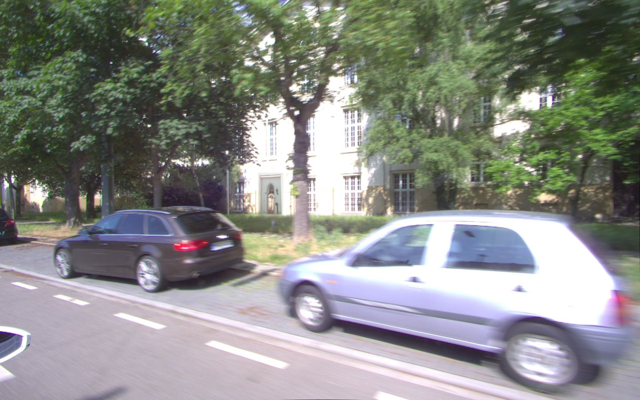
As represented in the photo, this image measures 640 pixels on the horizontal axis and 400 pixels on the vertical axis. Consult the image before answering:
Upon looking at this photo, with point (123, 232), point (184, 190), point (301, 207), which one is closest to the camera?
point (123, 232)

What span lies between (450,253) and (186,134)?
10.0 m

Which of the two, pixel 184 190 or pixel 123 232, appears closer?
pixel 123 232

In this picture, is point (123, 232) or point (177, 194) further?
point (177, 194)

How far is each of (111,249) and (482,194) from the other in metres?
23.0

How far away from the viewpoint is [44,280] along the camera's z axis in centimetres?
697

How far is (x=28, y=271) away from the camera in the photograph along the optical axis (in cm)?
785

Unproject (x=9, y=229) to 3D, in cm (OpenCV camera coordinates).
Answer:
(-1180, 85, 1243)

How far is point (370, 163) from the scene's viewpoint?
2599 cm

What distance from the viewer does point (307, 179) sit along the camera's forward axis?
9.07 m

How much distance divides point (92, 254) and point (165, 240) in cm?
218

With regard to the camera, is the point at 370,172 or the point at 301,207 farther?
the point at 370,172

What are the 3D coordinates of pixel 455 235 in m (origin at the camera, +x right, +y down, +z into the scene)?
(1.34, 0.28, 3.25)

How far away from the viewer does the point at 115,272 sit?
6353mm

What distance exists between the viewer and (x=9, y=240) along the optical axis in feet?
42.1

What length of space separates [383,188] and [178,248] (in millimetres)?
21185

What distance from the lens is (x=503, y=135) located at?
22485 millimetres

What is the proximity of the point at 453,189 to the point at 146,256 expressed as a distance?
1868 cm

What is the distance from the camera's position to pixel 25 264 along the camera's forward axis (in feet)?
28.6

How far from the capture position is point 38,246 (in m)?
11.7

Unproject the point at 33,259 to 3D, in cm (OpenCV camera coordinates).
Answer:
(-810, 146, 924)

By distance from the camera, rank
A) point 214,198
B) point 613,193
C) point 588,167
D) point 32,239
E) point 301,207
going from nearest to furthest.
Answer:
point 301,207, point 32,239, point 588,167, point 613,193, point 214,198

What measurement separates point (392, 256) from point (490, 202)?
864 inches
